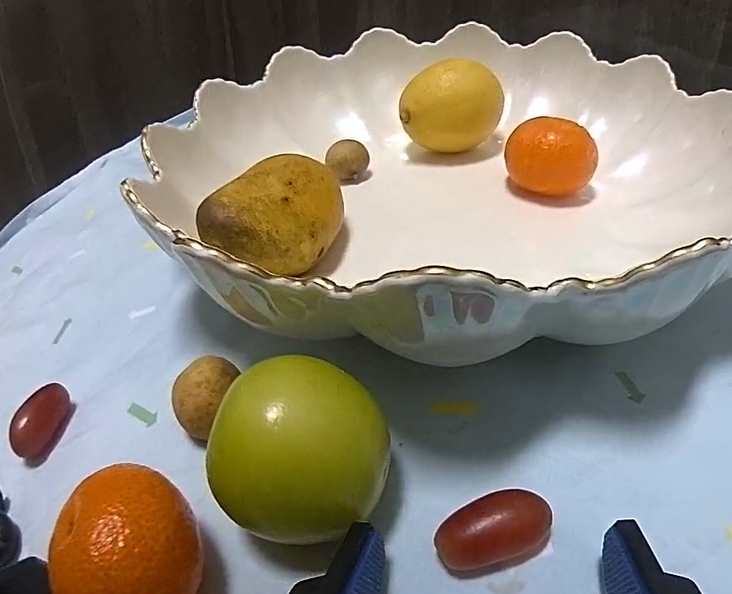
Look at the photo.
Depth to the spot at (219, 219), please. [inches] 6.8 inches
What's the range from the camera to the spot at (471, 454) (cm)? 14.0 centimeters
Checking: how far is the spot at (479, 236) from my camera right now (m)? 0.220 meters
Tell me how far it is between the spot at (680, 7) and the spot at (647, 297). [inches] 19.3 inches
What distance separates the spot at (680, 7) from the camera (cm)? 40.0 centimeters
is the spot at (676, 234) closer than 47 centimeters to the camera yes
